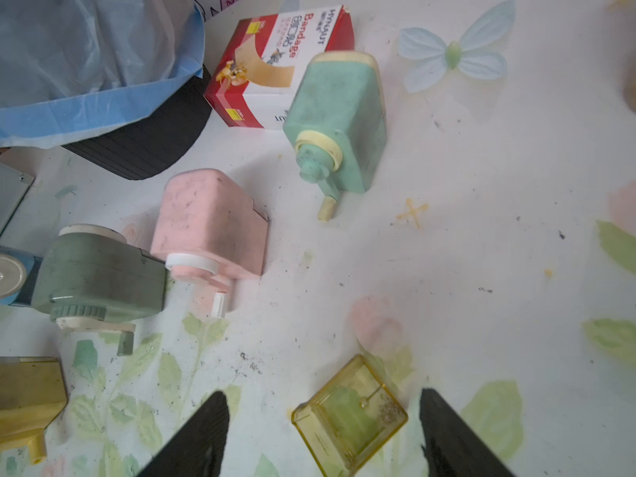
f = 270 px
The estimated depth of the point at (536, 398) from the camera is 152 millimeters.
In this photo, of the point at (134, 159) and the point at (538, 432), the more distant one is the point at (134, 159).
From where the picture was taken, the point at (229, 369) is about 223 millimeters away.
